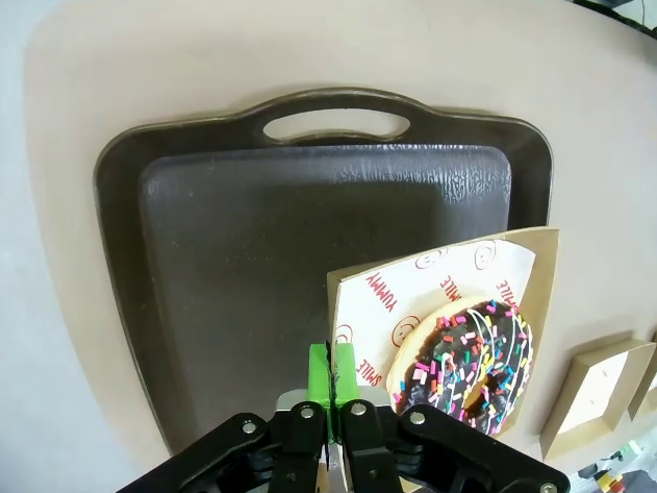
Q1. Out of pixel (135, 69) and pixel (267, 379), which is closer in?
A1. pixel (135, 69)

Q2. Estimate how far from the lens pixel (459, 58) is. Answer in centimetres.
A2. ~21.6 cm

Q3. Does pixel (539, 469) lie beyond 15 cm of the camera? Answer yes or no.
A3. no

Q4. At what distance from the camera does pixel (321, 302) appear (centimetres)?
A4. ~25.5 cm

